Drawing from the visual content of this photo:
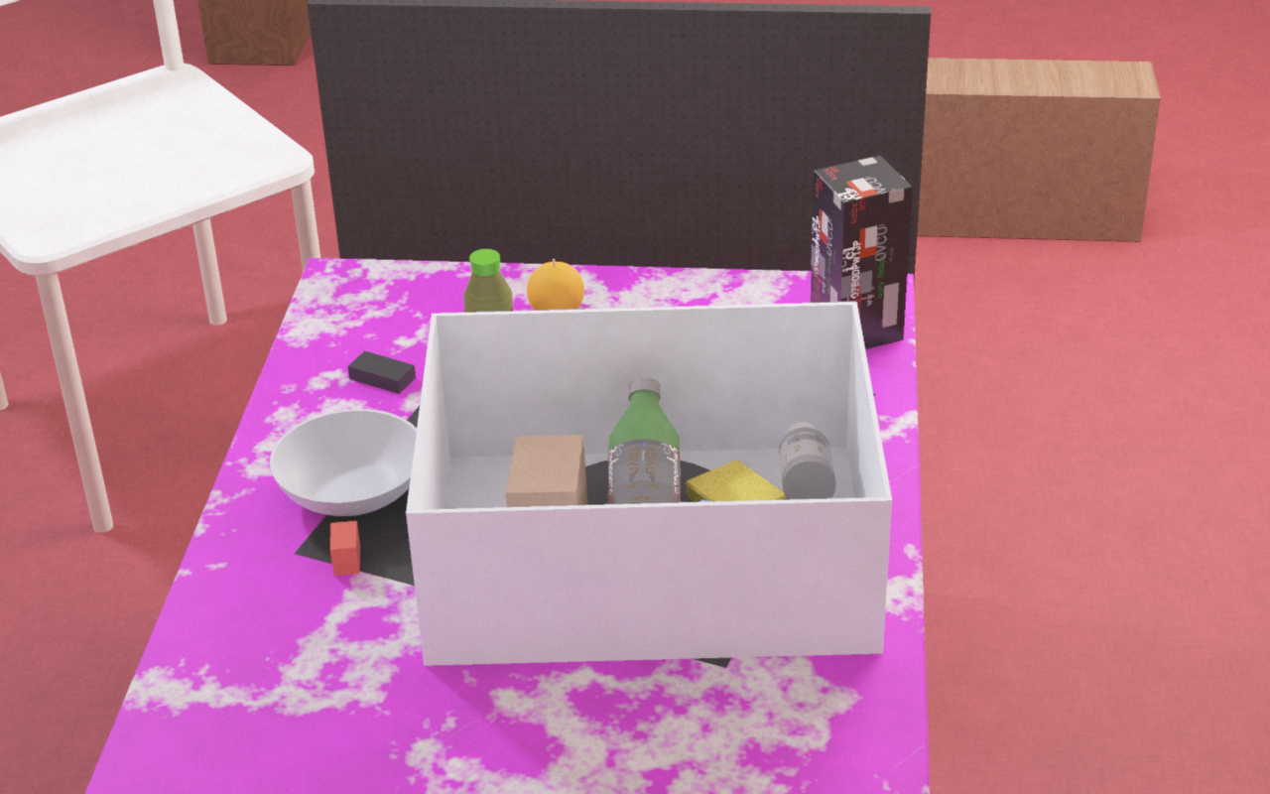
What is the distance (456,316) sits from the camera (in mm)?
1936

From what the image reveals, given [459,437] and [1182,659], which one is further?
[1182,659]

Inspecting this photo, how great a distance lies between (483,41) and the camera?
235.5cm

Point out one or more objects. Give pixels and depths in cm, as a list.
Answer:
- block (381, 372): 213.2 cm
- box (863, 244): 209.3 cm

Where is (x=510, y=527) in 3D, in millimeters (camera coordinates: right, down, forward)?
(-103, 108, 1705)

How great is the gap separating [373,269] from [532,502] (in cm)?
60.6

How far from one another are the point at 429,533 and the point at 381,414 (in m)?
0.342

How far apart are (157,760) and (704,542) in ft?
1.607

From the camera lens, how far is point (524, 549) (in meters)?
1.719

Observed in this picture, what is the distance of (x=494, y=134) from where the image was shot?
7.956 ft

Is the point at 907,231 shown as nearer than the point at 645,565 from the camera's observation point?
No

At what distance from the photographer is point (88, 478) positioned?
9.449 feet

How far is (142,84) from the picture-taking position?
3.065 metres

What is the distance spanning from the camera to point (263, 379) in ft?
7.075

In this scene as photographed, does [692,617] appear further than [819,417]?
No

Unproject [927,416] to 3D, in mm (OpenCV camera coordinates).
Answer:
(442, 29, 3112)

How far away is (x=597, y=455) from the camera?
6.658 feet

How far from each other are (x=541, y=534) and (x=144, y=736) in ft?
1.238
